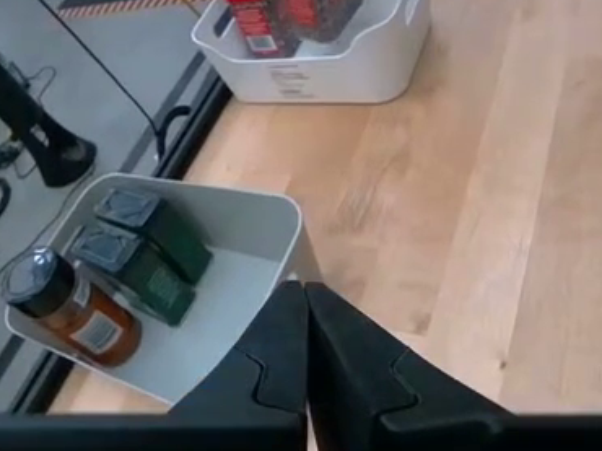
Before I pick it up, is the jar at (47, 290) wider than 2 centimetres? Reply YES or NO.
YES.
